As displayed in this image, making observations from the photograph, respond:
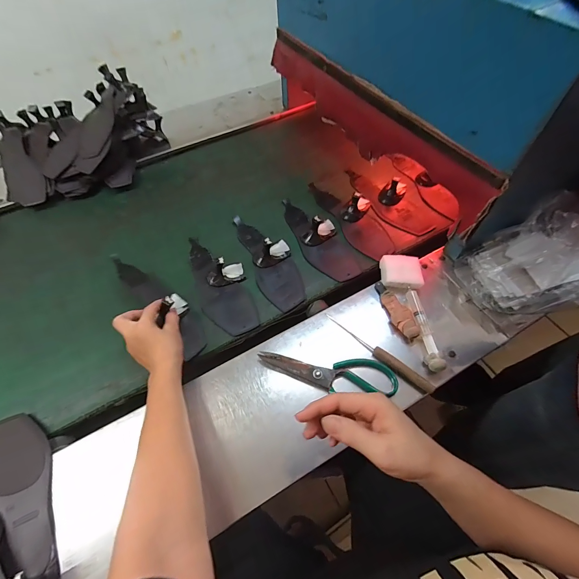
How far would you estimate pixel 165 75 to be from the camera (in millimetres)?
1646

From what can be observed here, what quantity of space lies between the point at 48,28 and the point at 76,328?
1.46 meters

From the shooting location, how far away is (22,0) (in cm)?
119.4

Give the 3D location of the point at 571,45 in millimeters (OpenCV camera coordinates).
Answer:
(286, -246, 316)

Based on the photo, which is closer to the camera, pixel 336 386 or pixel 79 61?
pixel 336 386

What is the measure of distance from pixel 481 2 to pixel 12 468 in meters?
0.86

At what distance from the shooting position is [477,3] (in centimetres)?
38.7

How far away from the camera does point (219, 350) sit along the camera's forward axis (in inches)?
20.91

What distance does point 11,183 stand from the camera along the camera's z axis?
733 millimetres

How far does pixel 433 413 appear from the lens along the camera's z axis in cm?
118.0

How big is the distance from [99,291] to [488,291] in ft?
2.28

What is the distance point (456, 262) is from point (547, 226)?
0.15 m

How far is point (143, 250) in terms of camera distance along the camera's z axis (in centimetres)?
64.2

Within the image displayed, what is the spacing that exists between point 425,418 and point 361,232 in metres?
0.88

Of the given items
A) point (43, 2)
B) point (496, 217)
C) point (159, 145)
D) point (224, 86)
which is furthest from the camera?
point (224, 86)

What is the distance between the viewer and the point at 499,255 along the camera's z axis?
1.832 ft

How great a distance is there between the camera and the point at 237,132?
2.901 ft

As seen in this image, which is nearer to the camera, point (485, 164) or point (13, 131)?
point (485, 164)

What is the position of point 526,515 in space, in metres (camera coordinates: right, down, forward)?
(0.224, 0.214, 0.296)

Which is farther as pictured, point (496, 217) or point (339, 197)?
point (339, 197)

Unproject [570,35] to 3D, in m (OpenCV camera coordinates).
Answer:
(0.286, -0.258, 0.318)

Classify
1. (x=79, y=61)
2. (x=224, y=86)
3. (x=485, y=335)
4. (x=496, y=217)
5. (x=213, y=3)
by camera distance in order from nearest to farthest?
(x=485, y=335)
(x=496, y=217)
(x=79, y=61)
(x=213, y=3)
(x=224, y=86)

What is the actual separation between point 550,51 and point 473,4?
0.14 metres
